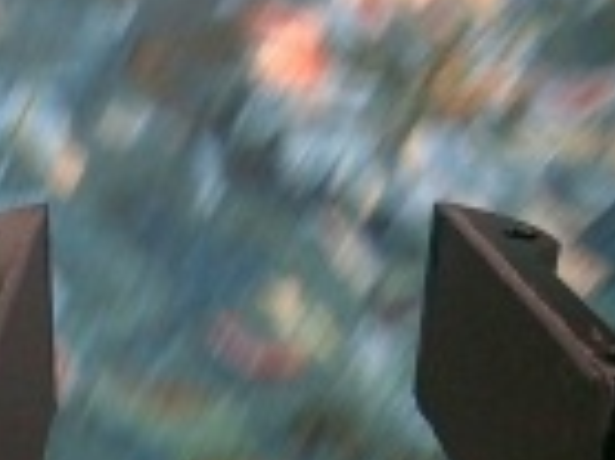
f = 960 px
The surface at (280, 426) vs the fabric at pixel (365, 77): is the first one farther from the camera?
No.
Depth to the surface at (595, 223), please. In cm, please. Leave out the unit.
19.4
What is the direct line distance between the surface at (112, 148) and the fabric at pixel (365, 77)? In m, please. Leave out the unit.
0.059
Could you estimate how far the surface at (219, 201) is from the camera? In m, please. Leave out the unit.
0.184
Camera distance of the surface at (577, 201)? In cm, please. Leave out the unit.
19.8
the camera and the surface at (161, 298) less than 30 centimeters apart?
Yes.
